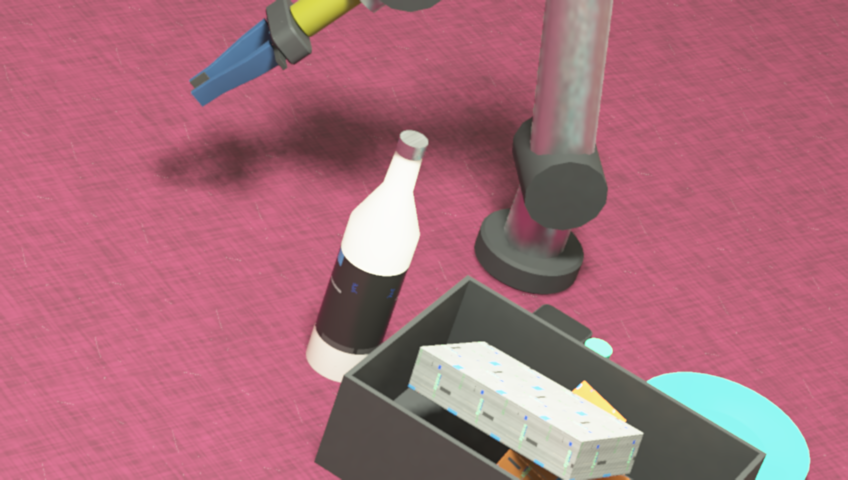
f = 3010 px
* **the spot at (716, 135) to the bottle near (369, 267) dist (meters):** 0.9
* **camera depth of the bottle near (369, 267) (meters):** 3.2
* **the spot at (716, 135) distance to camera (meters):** 3.9
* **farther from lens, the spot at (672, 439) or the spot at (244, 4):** spot at (244, 4)
